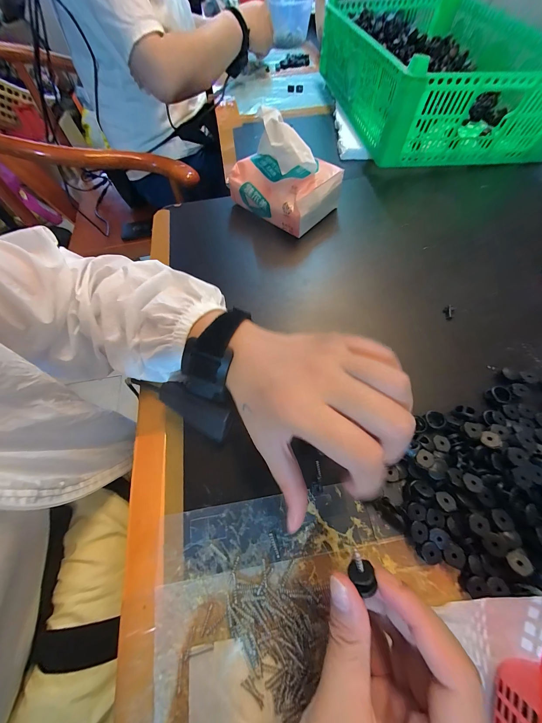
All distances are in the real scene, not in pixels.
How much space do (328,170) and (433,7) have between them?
0.62m

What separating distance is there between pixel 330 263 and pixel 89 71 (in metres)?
0.81

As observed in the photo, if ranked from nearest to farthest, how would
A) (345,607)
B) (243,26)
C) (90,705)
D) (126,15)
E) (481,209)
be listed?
(345,607)
(90,705)
(481,209)
(126,15)
(243,26)

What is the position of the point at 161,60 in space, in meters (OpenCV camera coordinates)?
(-0.235, -0.646, 0.531)

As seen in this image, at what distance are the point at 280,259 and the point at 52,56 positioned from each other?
98.3 cm

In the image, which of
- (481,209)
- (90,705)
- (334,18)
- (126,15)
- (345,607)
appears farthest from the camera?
(334,18)

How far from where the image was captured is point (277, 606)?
0.552ft

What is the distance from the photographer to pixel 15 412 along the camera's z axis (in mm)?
199

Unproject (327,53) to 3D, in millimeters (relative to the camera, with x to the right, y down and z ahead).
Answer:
(124, -671, 540)

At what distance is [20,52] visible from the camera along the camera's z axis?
0.66 meters

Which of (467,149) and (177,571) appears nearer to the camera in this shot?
(177,571)

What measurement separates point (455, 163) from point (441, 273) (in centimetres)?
24.7

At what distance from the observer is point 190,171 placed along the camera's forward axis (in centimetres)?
61.7

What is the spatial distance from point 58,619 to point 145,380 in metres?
0.24

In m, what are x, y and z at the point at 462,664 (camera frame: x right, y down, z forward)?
(0.080, 0.127, 0.104)

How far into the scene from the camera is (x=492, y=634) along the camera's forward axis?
15.7cm

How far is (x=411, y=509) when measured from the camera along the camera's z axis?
186mm

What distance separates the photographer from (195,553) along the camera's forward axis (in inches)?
7.36

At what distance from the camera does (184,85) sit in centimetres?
59.8

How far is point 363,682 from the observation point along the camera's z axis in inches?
4.28

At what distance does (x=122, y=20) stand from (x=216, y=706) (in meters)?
0.91

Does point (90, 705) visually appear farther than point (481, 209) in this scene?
No

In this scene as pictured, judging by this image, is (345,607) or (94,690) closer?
(345,607)
